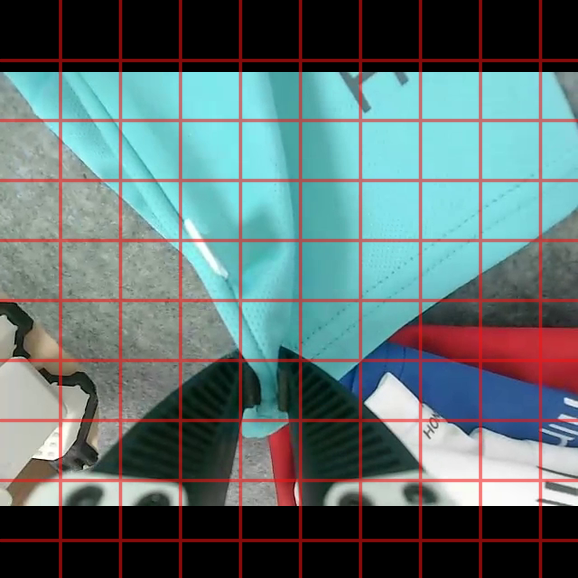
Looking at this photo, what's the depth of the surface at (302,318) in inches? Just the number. 5.9
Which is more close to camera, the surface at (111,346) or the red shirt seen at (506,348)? red shirt seen at (506,348)
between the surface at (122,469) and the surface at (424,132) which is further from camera surface at (424,132)
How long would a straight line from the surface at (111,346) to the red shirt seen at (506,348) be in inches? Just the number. 7.7
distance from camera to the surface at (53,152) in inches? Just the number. 6.9
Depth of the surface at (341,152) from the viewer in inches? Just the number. 5.4
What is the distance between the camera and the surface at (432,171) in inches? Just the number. 5.5
